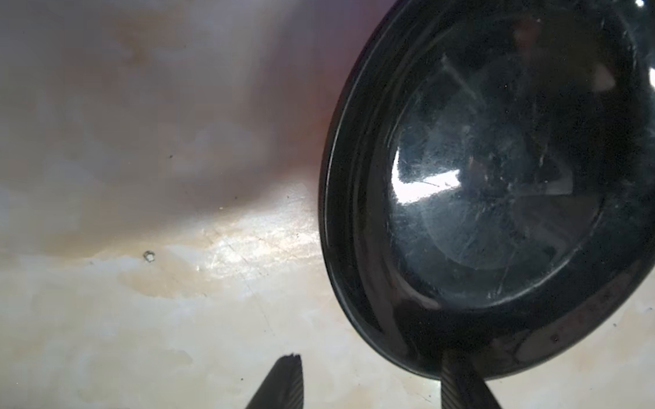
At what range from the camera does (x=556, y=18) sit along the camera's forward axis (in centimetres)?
10.9

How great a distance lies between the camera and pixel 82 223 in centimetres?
12.5

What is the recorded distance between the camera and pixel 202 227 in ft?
0.434

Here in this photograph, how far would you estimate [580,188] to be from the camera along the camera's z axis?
0.451 feet

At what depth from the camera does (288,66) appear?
0.381 feet

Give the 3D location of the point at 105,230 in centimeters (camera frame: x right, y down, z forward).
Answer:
(-6.6, 0.6, 12.7)

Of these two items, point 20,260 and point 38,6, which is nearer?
point 38,6

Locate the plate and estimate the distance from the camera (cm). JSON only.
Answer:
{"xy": [517, 139], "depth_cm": 12.4}

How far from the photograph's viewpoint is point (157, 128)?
11.7cm

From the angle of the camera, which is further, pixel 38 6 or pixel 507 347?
pixel 507 347

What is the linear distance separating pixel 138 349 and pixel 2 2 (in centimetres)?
10.4

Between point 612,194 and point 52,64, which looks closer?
point 52,64

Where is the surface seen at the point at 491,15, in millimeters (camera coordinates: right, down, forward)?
(48, -52, 105)

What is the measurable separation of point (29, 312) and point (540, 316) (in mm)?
173

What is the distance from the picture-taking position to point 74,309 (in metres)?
0.135

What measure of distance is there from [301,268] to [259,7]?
83mm

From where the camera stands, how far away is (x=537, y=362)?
0.478 ft

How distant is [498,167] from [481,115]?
1.9 centimetres
